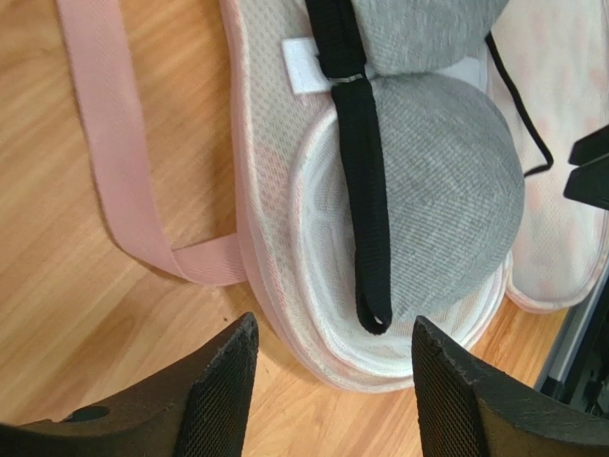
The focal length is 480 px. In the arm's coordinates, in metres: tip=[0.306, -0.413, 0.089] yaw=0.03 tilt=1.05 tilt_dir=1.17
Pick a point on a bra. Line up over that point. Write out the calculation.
Bra: pixel (443, 197)
Where the gripper would land: (236, 313)
Offset right in the image: about 0.078 m
Offset up in the image: about 0.054 m
Image right, in the arm's axes = (cos(yaw), sin(yaw)) = (cos(0.03), sin(0.03)) = (1.000, 0.030)
Image up, in the arm's axes = (-sin(yaw), cos(yaw)) = (-0.030, 1.000)
Move = offset right * image right + offset up * image up = 0.078 * (1.000, 0.030) + 0.054 * (-0.030, 1.000) = (0.076, 0.056) m
New position = tip + move = (0.306, -0.413) + (0.076, 0.056) = (0.382, -0.357) m
Distance to move = sqrt(0.076^2 + 0.056^2) = 0.094 m
Lined up to begin with (within 0.02 m)? 0.094 >= 0.02, so no
